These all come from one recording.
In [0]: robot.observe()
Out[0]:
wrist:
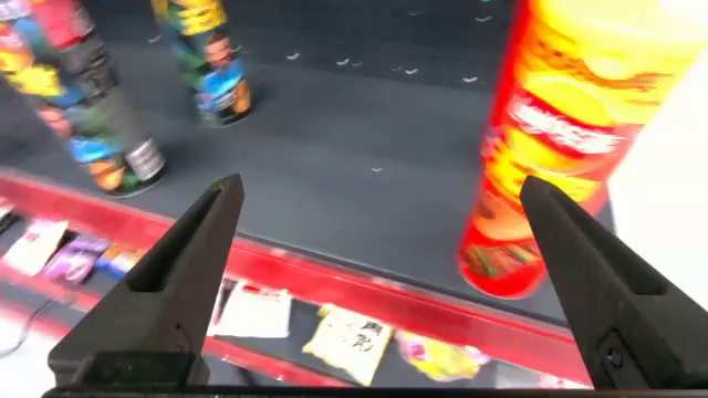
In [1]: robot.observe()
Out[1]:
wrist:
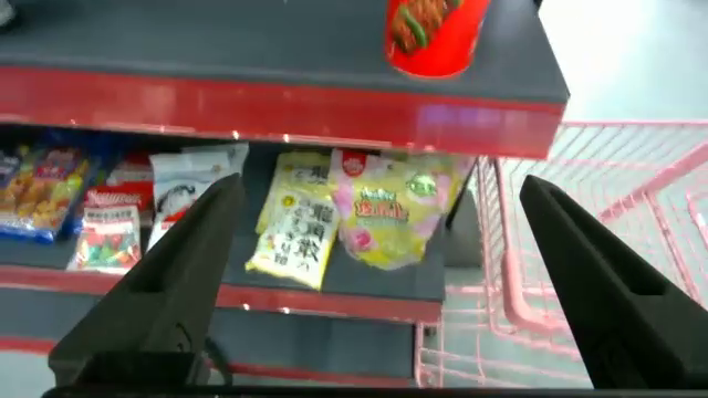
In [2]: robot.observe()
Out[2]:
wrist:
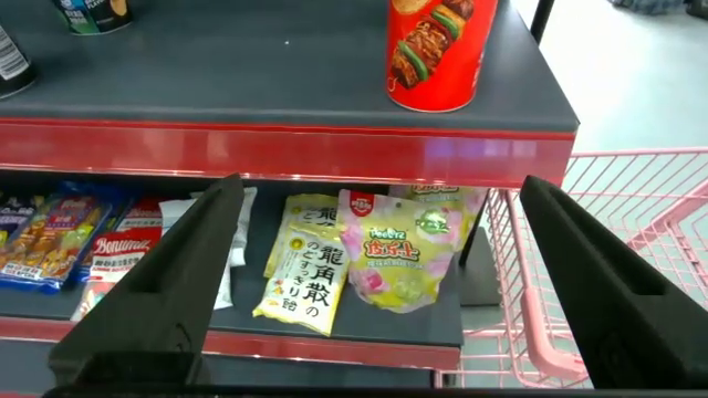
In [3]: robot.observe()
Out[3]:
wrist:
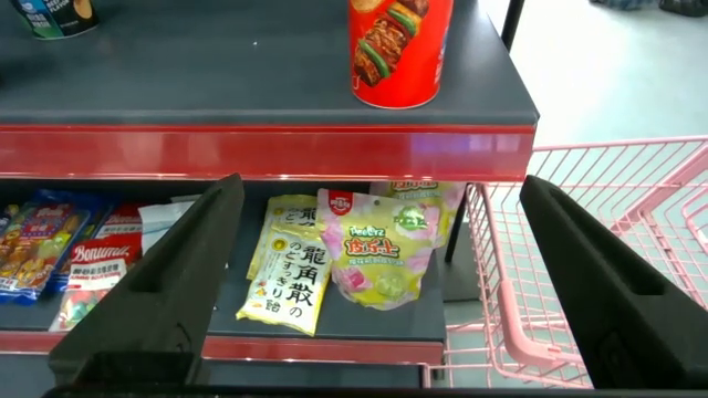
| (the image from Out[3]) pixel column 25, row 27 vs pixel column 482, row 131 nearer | pixel column 482, row 131 |
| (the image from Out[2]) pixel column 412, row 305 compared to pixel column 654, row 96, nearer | pixel column 412, row 305 |
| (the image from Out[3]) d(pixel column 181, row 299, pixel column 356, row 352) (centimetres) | 54.9 |
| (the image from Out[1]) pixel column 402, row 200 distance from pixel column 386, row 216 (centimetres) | 3.9 |
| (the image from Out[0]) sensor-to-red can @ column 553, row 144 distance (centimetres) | 16.6 |
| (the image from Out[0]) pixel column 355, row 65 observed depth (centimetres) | 50.0 |
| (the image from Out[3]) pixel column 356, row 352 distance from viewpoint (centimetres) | 57.9 |
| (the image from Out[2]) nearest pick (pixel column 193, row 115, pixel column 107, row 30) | pixel column 193, row 115 |
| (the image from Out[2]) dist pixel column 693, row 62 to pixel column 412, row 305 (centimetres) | 273.6 |
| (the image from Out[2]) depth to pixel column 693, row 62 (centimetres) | 217.7 |
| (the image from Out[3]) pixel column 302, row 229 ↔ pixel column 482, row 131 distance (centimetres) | 48.0 |
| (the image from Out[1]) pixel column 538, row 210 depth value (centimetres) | 11.6 |
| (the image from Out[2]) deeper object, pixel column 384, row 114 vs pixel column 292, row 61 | pixel column 292, row 61 |
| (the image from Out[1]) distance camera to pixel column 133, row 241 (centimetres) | 62.8 |
